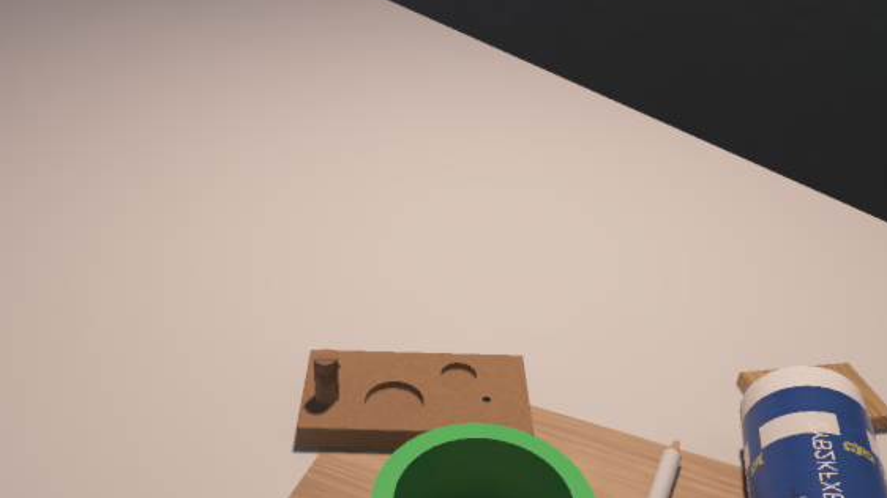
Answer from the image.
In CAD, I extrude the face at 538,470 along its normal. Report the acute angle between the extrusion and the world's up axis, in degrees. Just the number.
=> 90
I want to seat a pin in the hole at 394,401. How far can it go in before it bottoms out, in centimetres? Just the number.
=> 0.4
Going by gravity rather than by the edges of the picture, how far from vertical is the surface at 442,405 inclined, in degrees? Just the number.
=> 90
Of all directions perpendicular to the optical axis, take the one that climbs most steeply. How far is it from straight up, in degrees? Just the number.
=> 32
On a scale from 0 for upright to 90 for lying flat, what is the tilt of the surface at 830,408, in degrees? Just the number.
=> 87
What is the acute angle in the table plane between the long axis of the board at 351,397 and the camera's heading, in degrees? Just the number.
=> 88
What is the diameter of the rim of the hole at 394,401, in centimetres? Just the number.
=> 3.2
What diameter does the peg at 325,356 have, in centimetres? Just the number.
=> 1.3
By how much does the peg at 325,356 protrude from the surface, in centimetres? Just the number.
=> 2.8
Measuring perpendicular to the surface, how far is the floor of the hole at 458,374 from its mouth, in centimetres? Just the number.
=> 0.4
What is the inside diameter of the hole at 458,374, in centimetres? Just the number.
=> 2.0
